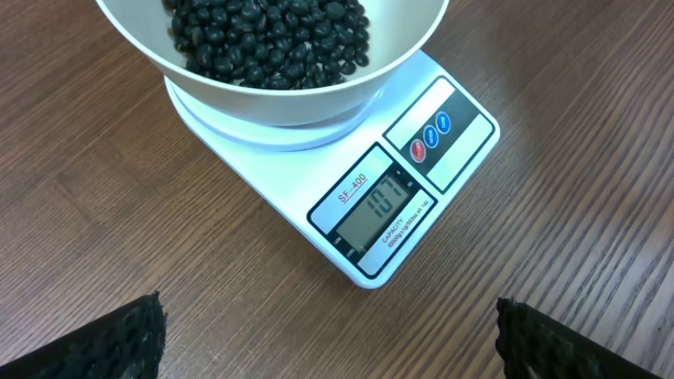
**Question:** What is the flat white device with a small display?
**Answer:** It is a digital kitchen scale.

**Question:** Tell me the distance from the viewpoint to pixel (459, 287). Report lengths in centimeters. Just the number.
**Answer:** 23.5

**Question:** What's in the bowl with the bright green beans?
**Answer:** The beans are black, not green.

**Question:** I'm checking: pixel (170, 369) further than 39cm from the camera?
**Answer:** no

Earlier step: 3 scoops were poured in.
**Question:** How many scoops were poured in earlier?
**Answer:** Earlier, 3 scoops were poured in.

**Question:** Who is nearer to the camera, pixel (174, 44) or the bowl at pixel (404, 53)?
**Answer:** bowl at pixel (404, 53)

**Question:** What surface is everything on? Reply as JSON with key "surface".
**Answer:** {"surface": "brown wood-grain tabletop"}

